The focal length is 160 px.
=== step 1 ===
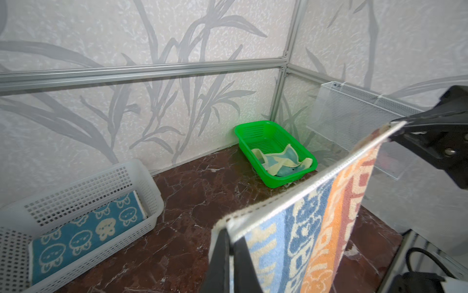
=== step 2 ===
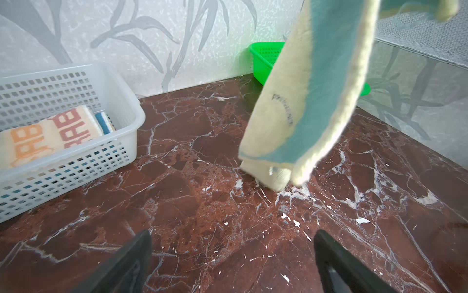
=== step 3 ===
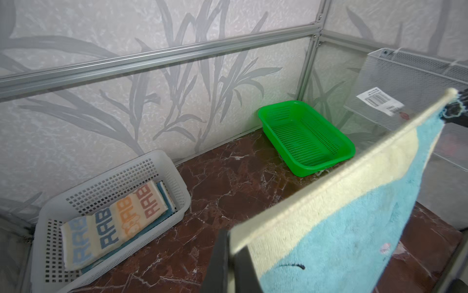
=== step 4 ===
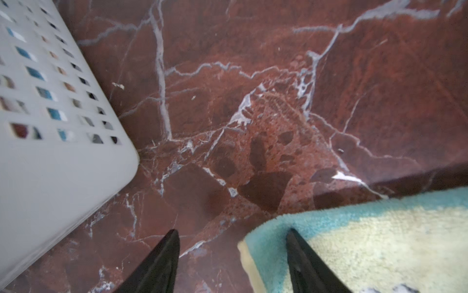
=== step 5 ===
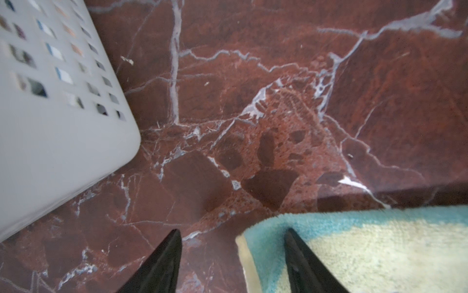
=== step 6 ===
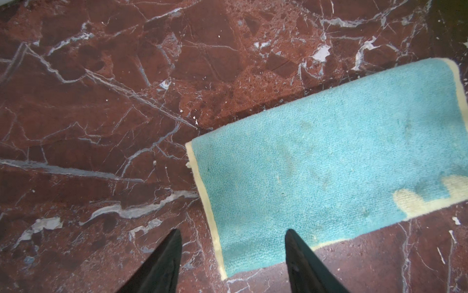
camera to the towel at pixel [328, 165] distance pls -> 0.154 metres
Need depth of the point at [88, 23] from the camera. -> 0.187 metres
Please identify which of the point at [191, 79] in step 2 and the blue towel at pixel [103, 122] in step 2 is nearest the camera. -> The blue towel at pixel [103, 122] in step 2
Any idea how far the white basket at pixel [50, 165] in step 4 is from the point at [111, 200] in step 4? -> 0.088 metres
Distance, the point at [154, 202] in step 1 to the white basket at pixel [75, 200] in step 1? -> 0.253 metres
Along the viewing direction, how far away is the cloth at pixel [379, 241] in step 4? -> 0.081 metres
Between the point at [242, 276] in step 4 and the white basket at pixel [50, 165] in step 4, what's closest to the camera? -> The white basket at pixel [50, 165] in step 4
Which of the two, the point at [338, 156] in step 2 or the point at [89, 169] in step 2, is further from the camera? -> The point at [338, 156] in step 2
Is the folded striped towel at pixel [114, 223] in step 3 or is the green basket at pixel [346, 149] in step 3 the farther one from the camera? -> The green basket
